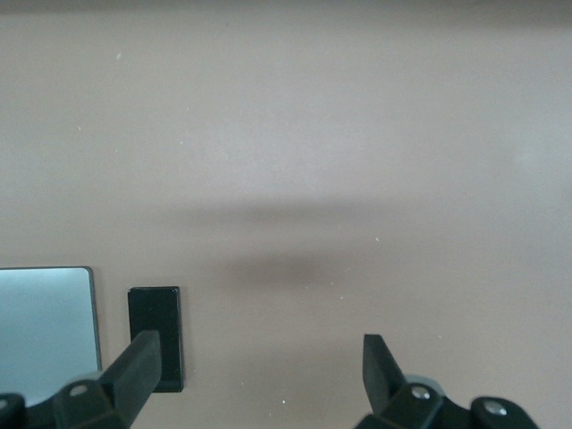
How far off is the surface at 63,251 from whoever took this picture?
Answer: Along the camera's viewing axis, the surface at 63,251 is 49.4cm out.
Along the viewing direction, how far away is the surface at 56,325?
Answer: The depth of the surface at 56,325 is 49.9cm.
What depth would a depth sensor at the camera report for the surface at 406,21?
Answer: The surface at 406,21 sits 47.0cm from the camera.
